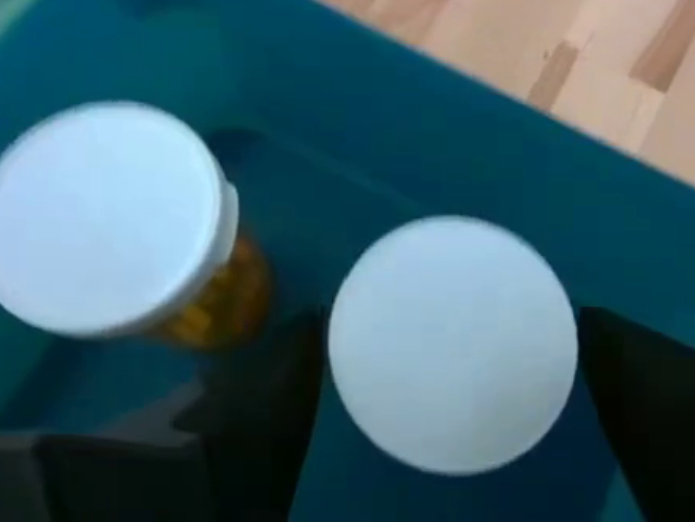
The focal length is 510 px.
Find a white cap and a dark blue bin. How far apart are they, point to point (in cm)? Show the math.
White cap: at (454, 347), depth ~ 9.4 cm
Dark blue bin: at (394, 143), depth ~ 15.0 cm
Difference across the image ~ 5.0 cm
Depth difference = 15.0 - 9.4 = 5.6 cm
Total distance = sqrt(difference across the image**2 + depth difference**2) = sqrt(5.0**2 + 5.6**2) = 7.5 cm
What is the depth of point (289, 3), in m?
0.119
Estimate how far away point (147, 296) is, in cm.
9.5
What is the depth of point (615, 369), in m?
0.089
